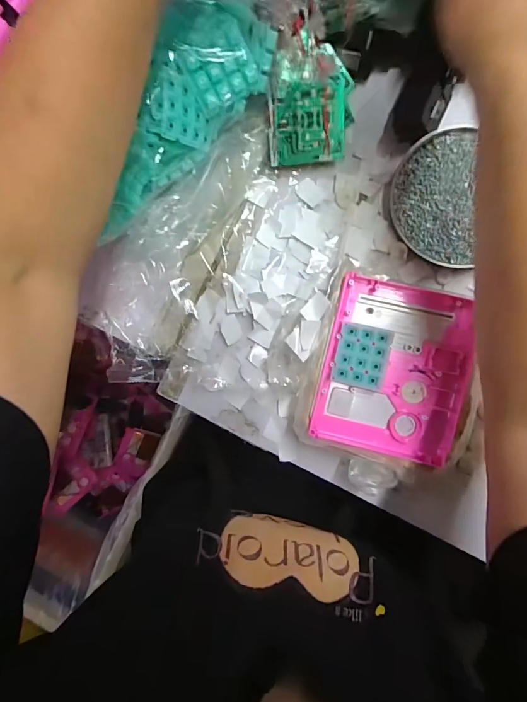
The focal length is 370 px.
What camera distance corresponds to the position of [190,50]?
0.294 meters

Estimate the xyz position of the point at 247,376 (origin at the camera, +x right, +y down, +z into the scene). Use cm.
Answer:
(-1.8, 2.8, 40.4)

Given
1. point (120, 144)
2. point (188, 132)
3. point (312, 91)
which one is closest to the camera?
point (120, 144)

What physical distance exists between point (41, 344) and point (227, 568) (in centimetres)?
18.6

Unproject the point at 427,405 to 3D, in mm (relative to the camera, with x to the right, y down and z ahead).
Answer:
(161, 53, 360)

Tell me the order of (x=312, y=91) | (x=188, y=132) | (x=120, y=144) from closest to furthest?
(x=120, y=144) → (x=188, y=132) → (x=312, y=91)

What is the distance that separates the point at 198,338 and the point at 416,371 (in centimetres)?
22.9

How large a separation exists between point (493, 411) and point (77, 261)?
300mm

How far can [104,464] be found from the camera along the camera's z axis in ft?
3.262

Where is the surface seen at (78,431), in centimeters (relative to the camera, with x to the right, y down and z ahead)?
(-45.4, 19.9, 90.4)

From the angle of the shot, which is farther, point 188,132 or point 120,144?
point 188,132

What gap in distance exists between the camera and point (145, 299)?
1.279 feet

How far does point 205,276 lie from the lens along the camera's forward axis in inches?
15.74

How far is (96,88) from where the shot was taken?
21.2 cm

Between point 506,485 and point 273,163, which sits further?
point 273,163

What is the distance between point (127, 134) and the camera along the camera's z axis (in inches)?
9.51

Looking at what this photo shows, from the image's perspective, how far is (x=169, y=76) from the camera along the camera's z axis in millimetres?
294

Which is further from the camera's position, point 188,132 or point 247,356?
point 247,356

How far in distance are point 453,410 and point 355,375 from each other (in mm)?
98

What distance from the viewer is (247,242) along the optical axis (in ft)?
1.311

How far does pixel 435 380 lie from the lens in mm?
358

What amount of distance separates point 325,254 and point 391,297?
8.3cm

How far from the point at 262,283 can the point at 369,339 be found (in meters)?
0.128
